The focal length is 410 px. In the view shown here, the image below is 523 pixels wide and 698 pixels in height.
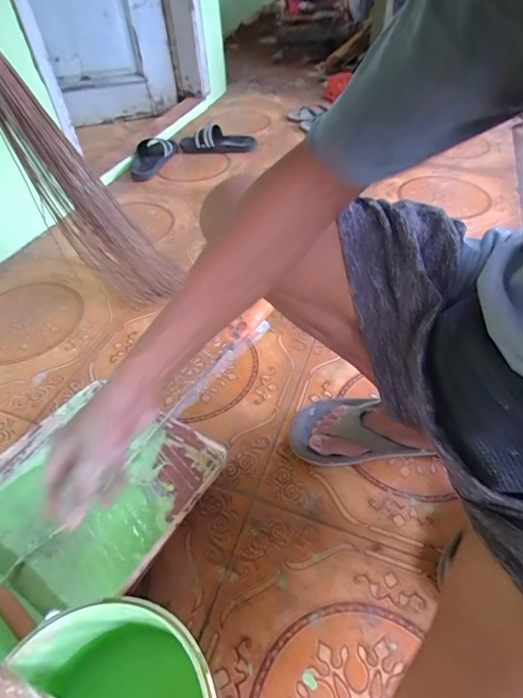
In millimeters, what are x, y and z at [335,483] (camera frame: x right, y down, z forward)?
(110, 199, 606)

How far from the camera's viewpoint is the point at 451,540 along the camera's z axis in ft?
1.767

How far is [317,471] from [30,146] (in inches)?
31.07

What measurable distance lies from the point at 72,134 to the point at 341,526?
45.82 inches

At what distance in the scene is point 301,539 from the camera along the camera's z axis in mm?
554

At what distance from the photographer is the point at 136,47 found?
1.629 metres

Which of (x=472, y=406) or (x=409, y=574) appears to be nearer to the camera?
(x=472, y=406)

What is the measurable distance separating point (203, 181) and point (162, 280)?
0.574 metres

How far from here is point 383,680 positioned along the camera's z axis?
1.483 ft

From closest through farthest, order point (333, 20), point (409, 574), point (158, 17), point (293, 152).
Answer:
point (293, 152) → point (409, 574) → point (158, 17) → point (333, 20)

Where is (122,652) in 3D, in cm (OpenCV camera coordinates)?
(-14.4, 31.4, 42.4)

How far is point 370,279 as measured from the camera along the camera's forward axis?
0.446 m

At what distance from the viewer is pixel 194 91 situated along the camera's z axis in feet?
6.009

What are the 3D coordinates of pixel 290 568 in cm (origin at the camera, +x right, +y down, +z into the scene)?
(3.8, 28.4, 53.0)

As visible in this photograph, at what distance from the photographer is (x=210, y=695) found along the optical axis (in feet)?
1.010

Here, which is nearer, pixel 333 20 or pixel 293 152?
pixel 293 152

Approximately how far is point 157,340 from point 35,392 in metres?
0.530

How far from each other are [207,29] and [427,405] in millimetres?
1907

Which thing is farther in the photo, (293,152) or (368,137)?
(293,152)

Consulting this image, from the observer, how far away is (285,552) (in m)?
0.543

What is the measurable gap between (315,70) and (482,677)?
98.32 inches

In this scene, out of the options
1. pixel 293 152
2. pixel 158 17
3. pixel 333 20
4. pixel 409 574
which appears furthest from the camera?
pixel 333 20

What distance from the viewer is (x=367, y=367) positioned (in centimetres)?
54.6
